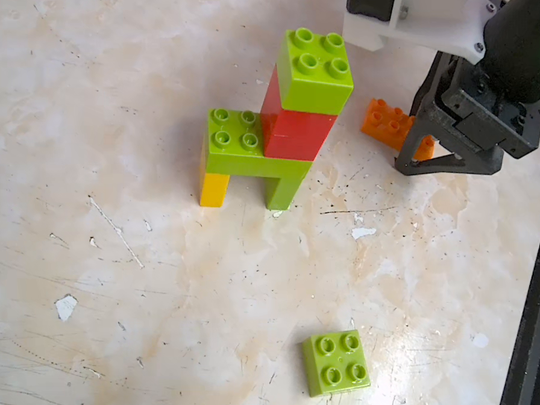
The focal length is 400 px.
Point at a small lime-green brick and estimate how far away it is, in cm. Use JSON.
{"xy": [337, 362], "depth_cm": 23.6}
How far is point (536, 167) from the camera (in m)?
0.379
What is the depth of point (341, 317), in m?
0.269
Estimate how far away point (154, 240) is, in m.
0.261
